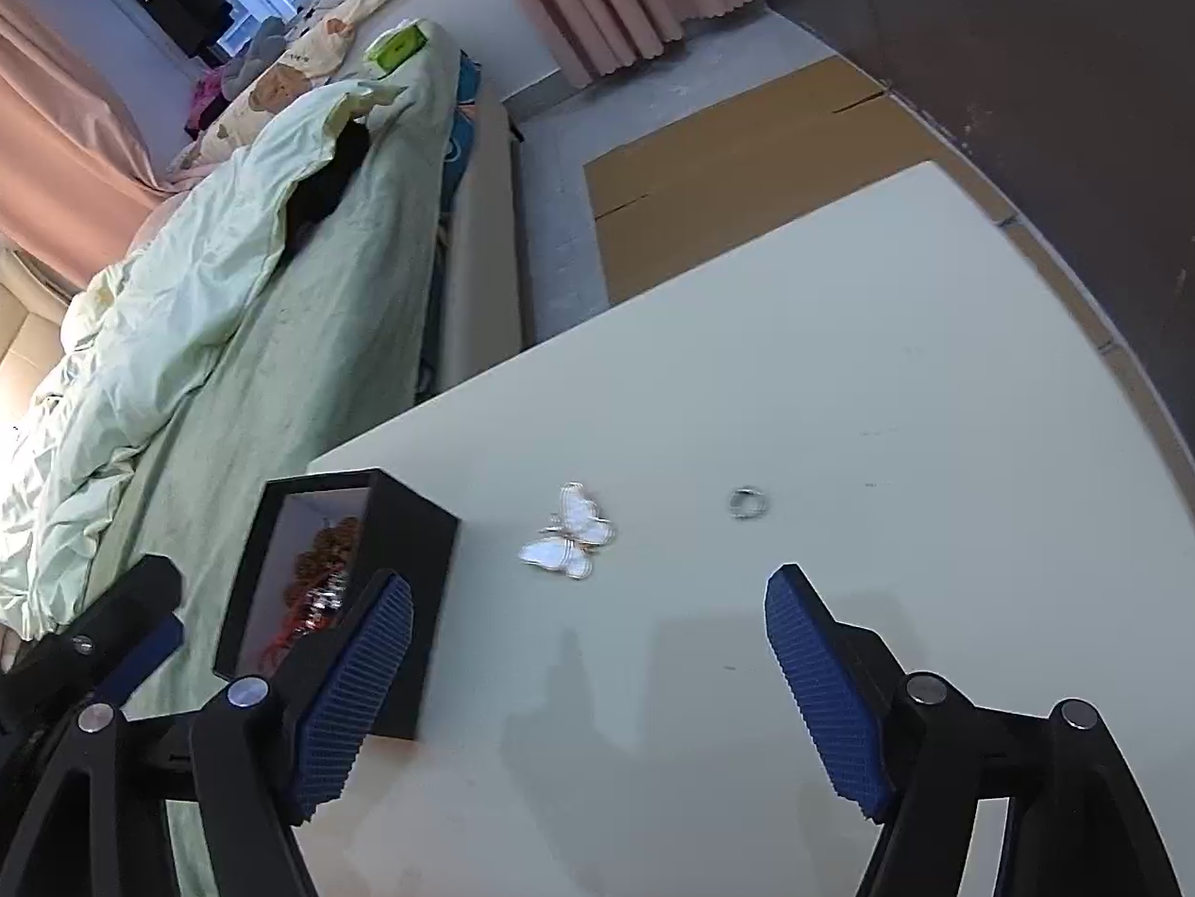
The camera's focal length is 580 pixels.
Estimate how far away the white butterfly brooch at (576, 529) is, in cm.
25.5
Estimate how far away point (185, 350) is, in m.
0.638
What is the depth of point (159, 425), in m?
0.670
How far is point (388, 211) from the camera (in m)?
0.672
